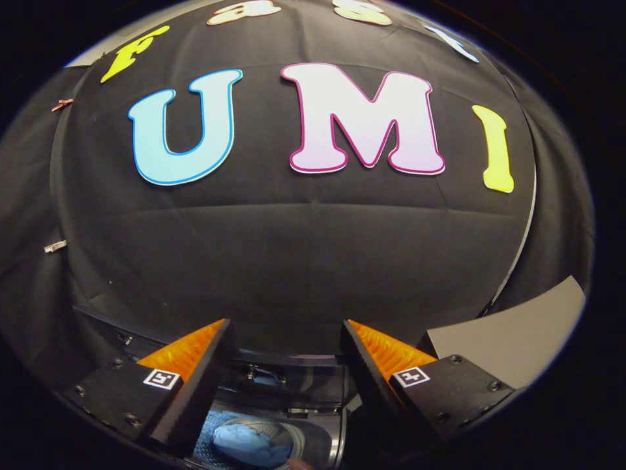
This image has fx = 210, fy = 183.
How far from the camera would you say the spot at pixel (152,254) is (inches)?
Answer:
approx. 18.6 inches
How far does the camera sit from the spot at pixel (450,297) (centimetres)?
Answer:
approx. 55.1 centimetres
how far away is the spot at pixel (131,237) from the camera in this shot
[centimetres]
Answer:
approx. 44.9 centimetres
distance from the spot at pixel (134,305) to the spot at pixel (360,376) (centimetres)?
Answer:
approx. 84.0 centimetres
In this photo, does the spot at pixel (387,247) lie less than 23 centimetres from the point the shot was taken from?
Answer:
nope
